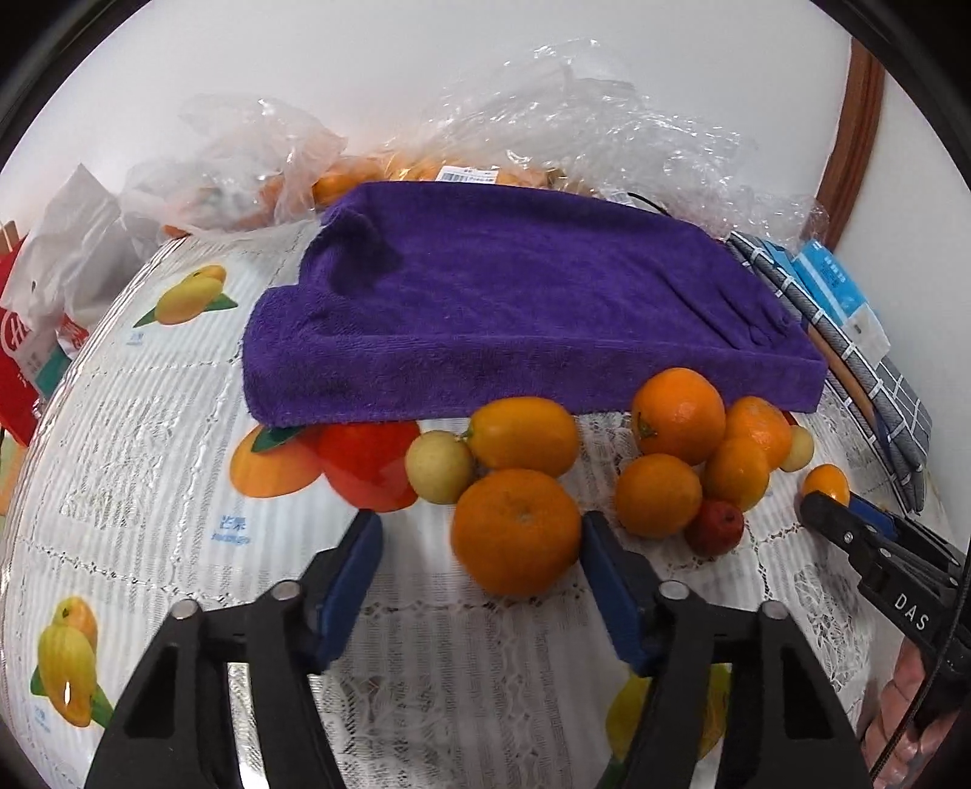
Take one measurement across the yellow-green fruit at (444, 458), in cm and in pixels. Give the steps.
True size ≈ 2.4 cm
Edges: (417, 494), (460, 439)
Size in the image = √((460 - 417)² + (494 - 439)²) = 70 px
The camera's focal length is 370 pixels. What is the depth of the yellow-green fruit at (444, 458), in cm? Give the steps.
Depth = focal length × true size / size in the image = 370 × 2.4 / 70 = 12.7 cm
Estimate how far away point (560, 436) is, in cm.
12.7
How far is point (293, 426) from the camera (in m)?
0.143
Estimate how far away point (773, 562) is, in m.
0.127
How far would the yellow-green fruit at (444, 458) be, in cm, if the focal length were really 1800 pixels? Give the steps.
Depth = focal length × true size / size in the image = 1800 × 2.4 / 70 = 61.7 cm
